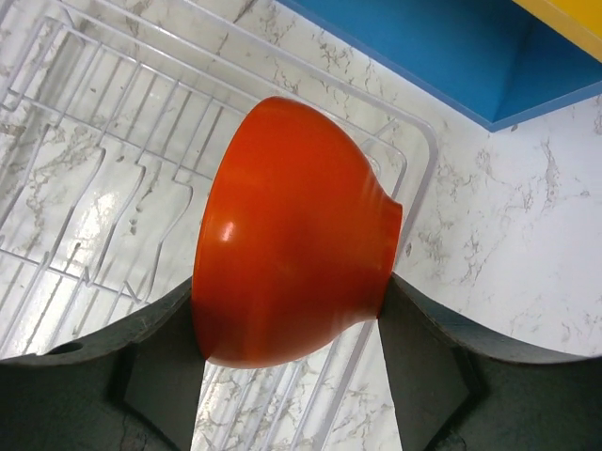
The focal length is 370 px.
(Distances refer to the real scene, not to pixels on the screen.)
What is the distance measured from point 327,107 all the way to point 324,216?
24.9 centimetres

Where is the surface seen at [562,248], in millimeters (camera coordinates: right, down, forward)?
(282, 24, 390)

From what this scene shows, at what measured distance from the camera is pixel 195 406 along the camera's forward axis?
0.116 meters

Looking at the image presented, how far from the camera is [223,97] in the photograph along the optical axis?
320mm

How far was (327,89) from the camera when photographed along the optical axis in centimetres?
33.8

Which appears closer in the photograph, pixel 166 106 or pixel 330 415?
pixel 166 106

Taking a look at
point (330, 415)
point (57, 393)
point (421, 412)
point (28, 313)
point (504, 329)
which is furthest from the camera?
point (504, 329)

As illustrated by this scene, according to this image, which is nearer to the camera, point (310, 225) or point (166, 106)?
point (310, 225)

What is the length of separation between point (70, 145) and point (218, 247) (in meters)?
0.261

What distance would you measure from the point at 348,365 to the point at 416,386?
259 millimetres

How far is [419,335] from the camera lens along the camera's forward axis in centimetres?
9.3

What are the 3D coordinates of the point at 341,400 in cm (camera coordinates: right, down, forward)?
(3.9, 16.2, 33.9)

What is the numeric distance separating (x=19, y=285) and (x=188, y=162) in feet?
0.539

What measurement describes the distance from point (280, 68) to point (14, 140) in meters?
0.225

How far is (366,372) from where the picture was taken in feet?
1.130

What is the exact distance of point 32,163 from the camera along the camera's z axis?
28.9cm

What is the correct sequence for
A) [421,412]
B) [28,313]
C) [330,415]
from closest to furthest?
[421,412] → [28,313] → [330,415]

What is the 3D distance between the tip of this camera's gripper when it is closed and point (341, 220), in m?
0.042

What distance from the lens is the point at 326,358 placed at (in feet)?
1.096

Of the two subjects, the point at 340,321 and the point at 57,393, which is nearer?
the point at 57,393

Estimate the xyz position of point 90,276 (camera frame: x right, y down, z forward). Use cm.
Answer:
(-17.0, 4.1, 29.8)

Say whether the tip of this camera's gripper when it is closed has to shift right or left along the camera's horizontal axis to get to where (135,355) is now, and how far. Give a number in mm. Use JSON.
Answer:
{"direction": "left", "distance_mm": 31}

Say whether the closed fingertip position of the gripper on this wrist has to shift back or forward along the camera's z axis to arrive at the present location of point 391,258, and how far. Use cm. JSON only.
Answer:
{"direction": "back", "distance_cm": 2.0}

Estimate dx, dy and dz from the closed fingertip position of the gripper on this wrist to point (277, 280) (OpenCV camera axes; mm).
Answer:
(-4, -5, -40)

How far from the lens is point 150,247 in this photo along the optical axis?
0.307m

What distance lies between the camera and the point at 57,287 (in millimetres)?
293

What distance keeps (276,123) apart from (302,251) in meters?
0.042
